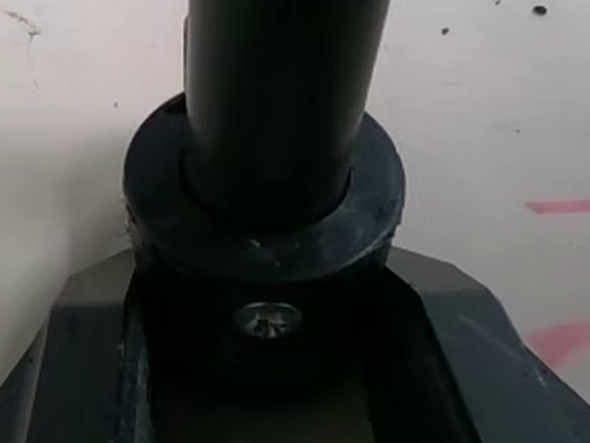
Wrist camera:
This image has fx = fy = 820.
How far from the camera would you say pixel (304, 77) is in cm?

6.4 centimeters

How far from the camera would you say pixel (236, 221) is in cm?

7.5 centimeters

How far from the camera would you say pixel (232, 258) is in cm?

7.4 centimeters

How far from the camera would you say pixel (67, 167) is in cm?

10.7 centimeters

How far from the camera would you say pixel (209, 184) is in cm?

7.4 centimeters

